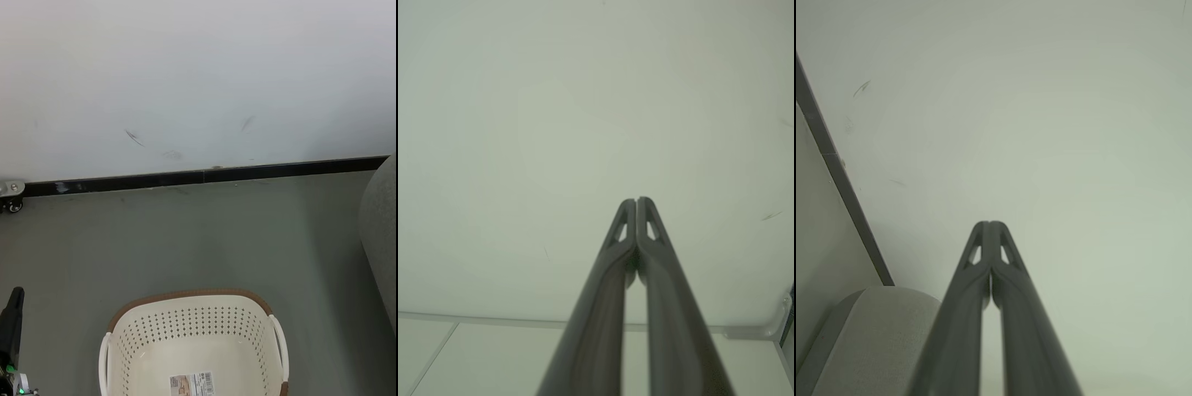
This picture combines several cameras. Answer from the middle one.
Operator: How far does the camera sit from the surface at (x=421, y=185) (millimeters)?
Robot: 866 mm
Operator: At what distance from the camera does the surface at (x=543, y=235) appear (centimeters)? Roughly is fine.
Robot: 90 cm
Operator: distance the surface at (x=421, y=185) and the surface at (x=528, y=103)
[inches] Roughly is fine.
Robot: 17 in
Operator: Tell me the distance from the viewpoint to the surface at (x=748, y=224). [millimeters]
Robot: 796 mm
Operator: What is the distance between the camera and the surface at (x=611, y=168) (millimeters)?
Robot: 774 mm
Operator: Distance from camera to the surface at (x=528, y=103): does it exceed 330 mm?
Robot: Yes
